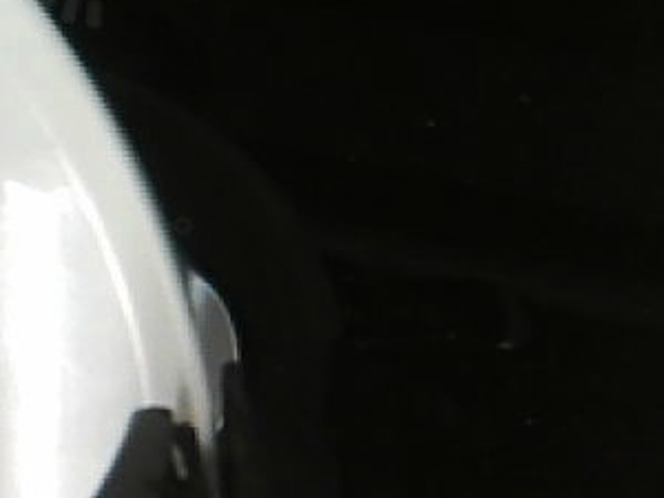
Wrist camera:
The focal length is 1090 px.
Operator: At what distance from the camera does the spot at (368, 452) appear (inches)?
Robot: 7.7 in.
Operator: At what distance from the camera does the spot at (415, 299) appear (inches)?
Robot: 7.7 in.
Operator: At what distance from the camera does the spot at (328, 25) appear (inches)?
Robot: 7.8 in.
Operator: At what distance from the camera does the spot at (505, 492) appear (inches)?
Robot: 7.6 in.
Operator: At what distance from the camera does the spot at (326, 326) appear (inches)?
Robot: 7.7 in.
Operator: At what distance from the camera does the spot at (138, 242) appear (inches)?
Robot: 5.2 in.
